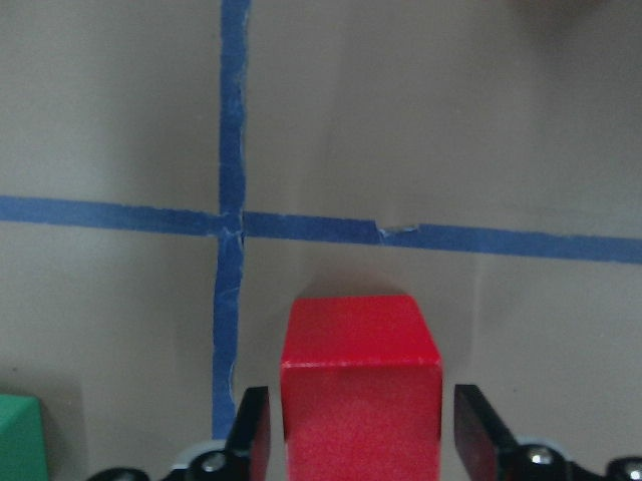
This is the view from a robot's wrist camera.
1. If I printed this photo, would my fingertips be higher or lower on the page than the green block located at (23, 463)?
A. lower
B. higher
B
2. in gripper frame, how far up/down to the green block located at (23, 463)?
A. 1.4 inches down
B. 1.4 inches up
A
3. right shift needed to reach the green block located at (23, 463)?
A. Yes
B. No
B
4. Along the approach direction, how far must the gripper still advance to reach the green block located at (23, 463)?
1.0 inches.
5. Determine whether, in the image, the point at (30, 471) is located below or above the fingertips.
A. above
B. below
B
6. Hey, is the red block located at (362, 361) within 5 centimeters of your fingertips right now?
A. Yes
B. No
A
